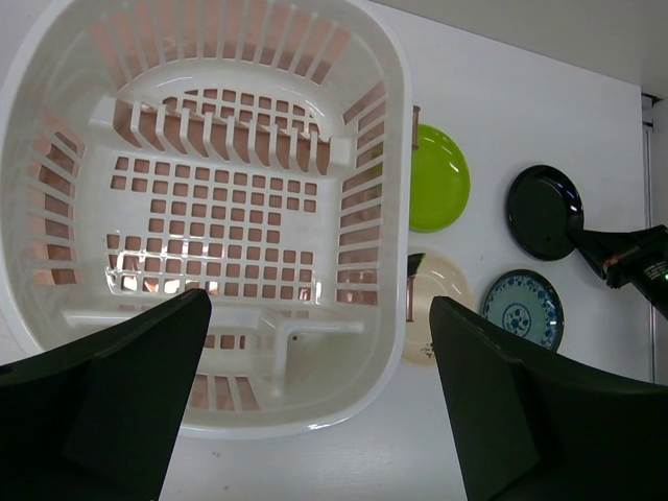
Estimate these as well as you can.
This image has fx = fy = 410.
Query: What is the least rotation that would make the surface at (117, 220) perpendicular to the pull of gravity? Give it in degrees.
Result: Approximately 1°
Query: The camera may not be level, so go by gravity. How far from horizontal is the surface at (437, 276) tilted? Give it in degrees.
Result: Approximately 3°
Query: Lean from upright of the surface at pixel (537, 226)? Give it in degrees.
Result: Approximately 89°
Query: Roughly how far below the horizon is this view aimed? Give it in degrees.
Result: Approximately 70°
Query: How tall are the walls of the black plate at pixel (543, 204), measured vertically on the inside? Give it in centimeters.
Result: Approximately 1.2 cm
